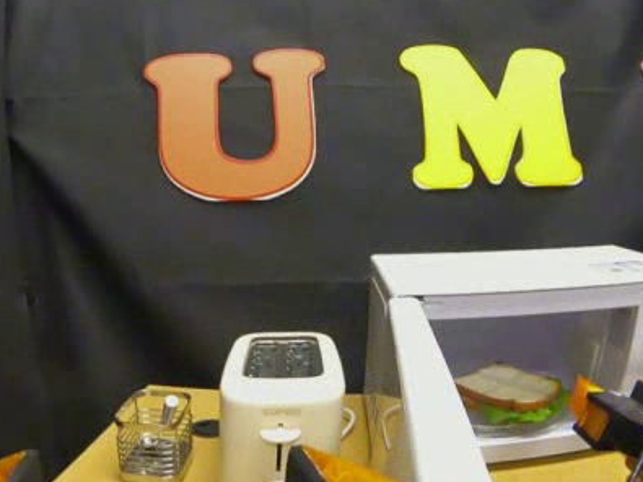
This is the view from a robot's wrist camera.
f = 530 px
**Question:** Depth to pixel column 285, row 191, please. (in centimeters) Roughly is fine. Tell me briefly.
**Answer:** Pixel column 285, row 191 sits 86 centimetres from the camera.

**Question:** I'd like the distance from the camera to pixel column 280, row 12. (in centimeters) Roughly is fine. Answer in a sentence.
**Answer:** Along the camera's viewing axis, pixel column 280, row 12 is 83 centimetres out.

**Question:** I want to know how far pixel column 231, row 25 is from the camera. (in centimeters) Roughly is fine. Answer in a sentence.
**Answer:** The camera sees pixel column 231, row 25 at a depth of 83 centimetres.

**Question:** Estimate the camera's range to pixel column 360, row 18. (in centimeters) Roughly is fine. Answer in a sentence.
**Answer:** Looking through the camera, pixel column 360, row 18 is about 85 centimetres away.

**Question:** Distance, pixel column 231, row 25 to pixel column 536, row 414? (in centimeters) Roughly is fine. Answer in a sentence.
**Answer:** Pixel column 231, row 25 and pixel column 536, row 414 sit about 81 centimetres from each other.

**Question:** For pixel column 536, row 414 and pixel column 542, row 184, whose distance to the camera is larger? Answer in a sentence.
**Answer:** For pixel column 536, row 414 versus pixel column 542, row 184, the deeper object is pixel column 542, row 184.

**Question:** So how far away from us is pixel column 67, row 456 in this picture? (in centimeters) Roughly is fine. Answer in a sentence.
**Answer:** The z-distance from the camera to pixel column 67, row 456 is 87 centimetres.

